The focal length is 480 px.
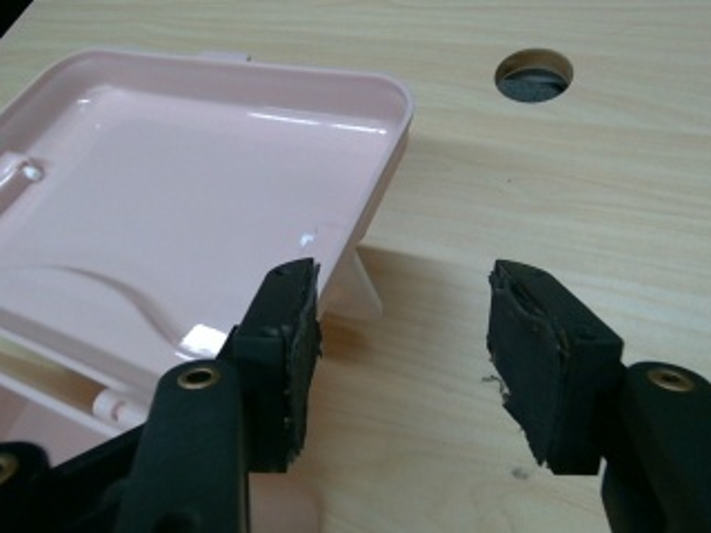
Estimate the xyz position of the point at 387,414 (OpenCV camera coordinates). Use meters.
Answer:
(0.017, 0.075, 0.246)

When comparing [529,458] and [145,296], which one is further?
[529,458]

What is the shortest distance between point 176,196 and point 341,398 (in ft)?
0.43

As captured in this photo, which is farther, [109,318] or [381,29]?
[381,29]

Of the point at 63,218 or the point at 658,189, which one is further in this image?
the point at 658,189

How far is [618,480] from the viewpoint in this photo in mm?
68

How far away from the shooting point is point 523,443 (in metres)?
0.22

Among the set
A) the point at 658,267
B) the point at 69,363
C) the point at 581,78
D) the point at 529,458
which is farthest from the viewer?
the point at 581,78

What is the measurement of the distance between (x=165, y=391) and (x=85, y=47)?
518 millimetres

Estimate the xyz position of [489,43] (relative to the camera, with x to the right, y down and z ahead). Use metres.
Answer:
(0.095, -0.157, 0.337)

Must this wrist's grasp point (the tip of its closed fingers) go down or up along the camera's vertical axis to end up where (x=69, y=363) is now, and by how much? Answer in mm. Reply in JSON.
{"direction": "down", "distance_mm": 28}

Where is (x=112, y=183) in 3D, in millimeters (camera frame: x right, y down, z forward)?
(-122, -42, 243)

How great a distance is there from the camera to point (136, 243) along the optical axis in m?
0.22

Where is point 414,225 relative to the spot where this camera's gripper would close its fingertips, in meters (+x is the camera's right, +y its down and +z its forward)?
(0.025, -0.031, 0.177)

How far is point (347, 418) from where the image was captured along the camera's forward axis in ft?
0.82

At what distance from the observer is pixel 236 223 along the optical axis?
0.21m

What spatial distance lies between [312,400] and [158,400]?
0.663 ft

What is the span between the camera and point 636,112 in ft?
0.93

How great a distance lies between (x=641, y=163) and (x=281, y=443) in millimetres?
274

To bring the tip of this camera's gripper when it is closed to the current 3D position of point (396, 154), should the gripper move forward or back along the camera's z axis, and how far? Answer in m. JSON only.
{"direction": "forward", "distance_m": 0.078}

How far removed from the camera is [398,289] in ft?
0.90

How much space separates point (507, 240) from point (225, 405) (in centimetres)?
23.3

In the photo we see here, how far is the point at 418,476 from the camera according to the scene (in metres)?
0.23

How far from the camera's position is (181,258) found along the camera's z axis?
208mm

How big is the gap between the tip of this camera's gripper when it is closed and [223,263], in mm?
111

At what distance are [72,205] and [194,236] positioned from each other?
7.7 cm

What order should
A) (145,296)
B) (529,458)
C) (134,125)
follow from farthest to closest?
(134,125) → (529,458) → (145,296)
